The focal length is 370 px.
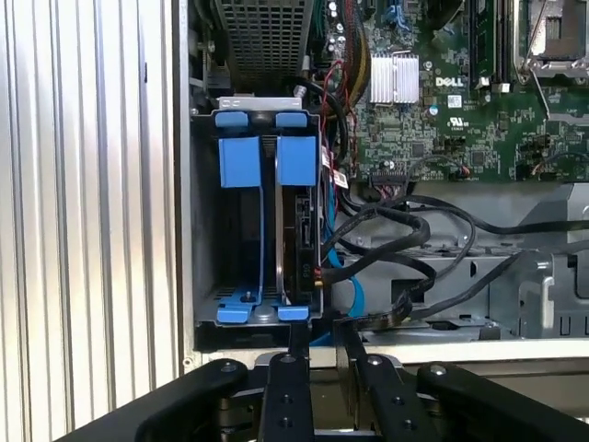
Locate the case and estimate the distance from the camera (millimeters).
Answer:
(479, 353), 192 millimeters

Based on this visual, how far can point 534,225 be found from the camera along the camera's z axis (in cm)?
28.7

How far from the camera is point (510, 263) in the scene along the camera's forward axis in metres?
0.24

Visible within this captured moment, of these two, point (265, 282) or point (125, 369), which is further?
point (125, 369)

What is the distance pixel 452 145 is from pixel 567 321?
0.566 ft

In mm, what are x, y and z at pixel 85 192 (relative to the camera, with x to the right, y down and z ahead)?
(-193, -30, 334)

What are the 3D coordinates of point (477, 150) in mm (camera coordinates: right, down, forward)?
(173, -71, 343)

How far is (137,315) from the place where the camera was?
34.0 cm

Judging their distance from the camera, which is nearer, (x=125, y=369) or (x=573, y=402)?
(x=573, y=402)

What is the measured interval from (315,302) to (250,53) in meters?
0.18

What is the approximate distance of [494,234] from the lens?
33.8 cm

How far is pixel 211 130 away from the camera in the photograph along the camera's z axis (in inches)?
8.15

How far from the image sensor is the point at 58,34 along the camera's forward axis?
33.1 centimetres

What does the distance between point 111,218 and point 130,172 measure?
0.05 m

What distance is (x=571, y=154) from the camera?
34.7 centimetres

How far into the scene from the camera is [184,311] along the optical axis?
185 mm

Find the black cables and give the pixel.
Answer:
(397, 235)

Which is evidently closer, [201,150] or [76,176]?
[201,150]

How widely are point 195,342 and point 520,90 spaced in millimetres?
361
